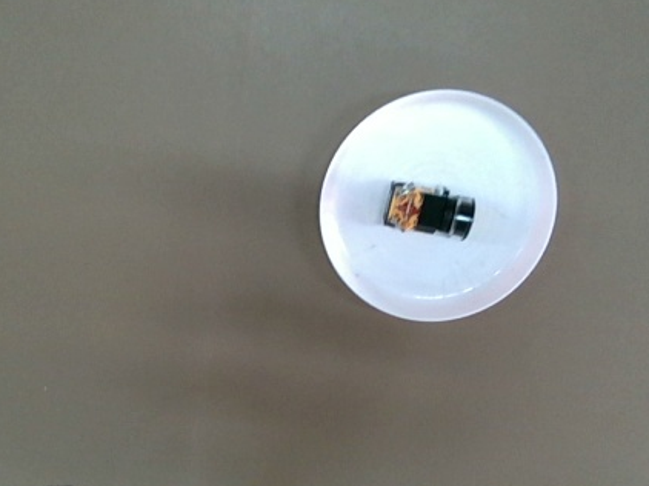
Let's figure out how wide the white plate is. 18.6 centimeters
